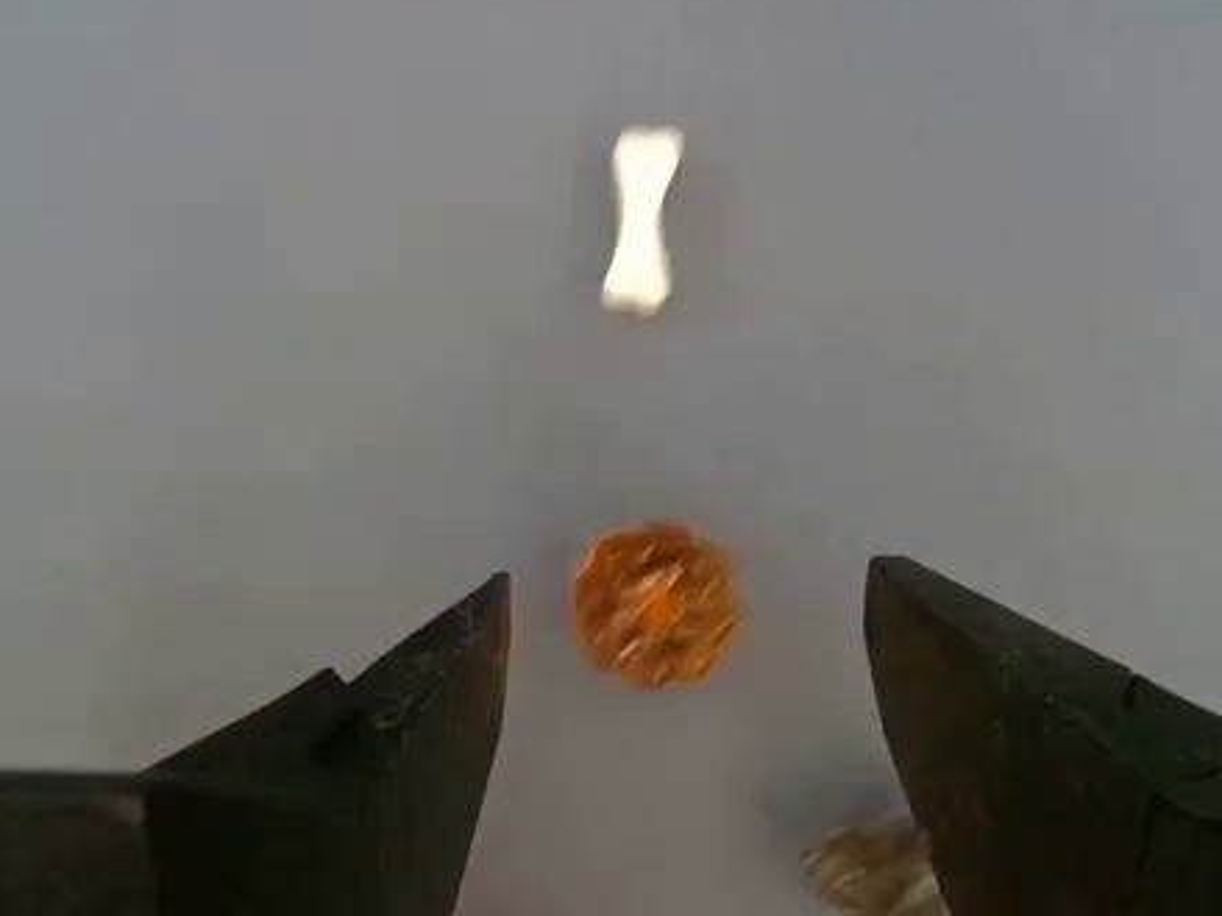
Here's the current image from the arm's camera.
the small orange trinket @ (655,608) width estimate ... 2 cm
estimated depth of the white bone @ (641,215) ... 13 cm
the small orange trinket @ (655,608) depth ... 13 cm
